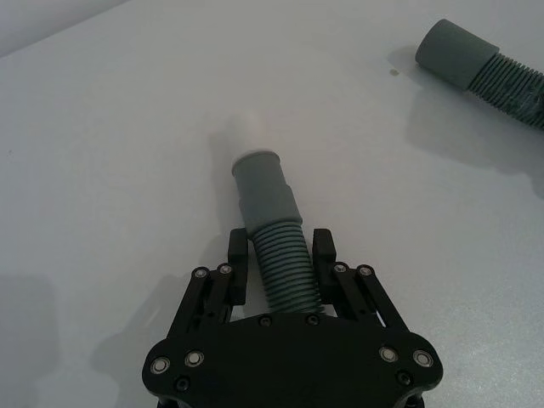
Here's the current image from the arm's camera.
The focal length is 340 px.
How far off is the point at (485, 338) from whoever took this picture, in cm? about 13.7 cm
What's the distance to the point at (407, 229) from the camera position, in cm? about 15.1 cm
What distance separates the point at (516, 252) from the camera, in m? about 0.158 m
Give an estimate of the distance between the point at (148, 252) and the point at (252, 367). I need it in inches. about 2.4 in
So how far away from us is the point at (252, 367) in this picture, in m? about 0.087 m
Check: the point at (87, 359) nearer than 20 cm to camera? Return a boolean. true
